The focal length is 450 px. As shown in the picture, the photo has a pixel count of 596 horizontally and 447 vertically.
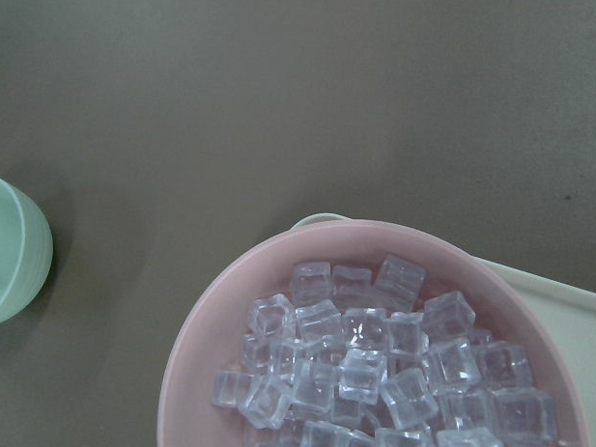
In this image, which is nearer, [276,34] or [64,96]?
[276,34]

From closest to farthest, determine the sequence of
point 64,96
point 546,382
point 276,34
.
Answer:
1. point 546,382
2. point 276,34
3. point 64,96

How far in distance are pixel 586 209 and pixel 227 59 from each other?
0.305 m

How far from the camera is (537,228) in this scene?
28.9 cm

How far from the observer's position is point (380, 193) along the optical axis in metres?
0.328

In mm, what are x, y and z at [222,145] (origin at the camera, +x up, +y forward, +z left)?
(67, 381, 64)

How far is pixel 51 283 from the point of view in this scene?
1.343 ft

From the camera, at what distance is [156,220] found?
15.21 inches

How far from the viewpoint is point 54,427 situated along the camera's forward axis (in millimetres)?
376

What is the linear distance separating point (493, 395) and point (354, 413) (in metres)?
0.071

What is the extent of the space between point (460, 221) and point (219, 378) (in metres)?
0.188

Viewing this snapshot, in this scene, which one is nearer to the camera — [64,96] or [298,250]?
[298,250]

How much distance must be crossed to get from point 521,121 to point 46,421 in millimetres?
445

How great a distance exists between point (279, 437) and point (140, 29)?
1.289ft

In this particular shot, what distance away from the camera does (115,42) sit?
0.448 metres

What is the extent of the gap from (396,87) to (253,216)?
0.149 meters

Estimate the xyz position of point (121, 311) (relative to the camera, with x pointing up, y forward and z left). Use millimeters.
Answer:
(-74, 378, 150)

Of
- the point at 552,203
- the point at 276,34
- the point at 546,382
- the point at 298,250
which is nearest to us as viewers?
the point at 546,382

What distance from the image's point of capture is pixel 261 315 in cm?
27.0

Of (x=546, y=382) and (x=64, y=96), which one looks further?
(x=64, y=96)

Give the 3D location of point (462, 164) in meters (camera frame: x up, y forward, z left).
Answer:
(0.041, 0.313, -0.115)

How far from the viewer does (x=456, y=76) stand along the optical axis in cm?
32.7

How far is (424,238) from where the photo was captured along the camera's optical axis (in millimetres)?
218
